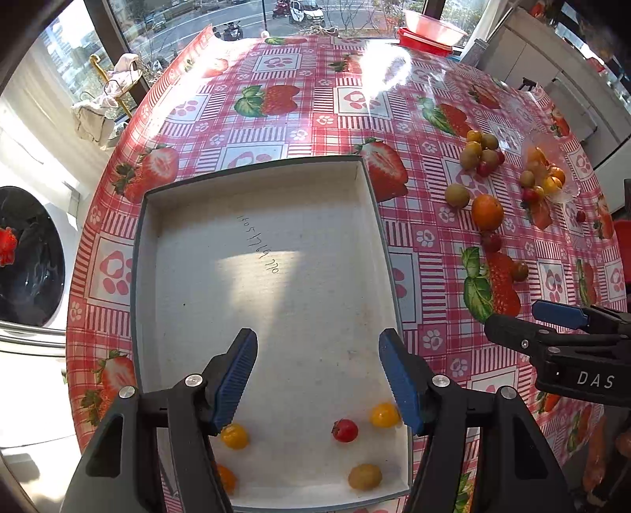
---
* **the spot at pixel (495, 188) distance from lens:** 23.7 cm
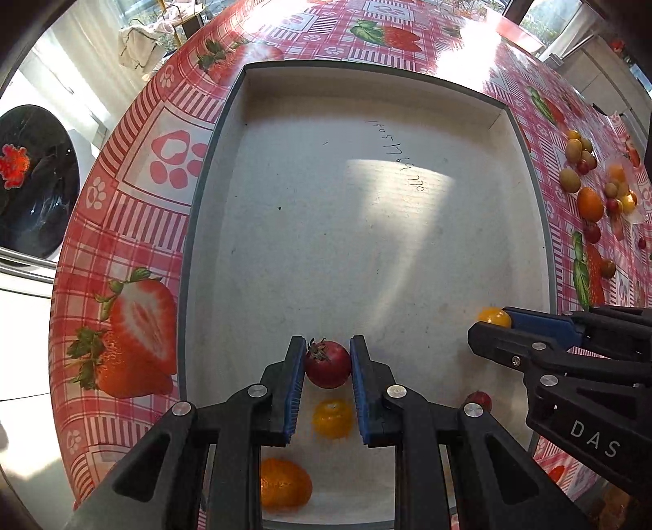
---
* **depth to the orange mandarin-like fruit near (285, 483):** 9.5 cm
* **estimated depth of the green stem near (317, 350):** 11.3 cm
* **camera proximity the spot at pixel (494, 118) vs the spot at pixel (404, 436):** the spot at pixel (404, 436)
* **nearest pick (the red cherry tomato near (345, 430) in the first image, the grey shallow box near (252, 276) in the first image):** the red cherry tomato
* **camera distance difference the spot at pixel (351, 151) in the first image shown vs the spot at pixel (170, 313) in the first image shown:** 5.2 cm
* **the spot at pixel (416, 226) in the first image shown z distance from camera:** 21.8 cm
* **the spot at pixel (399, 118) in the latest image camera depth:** 15.5 cm
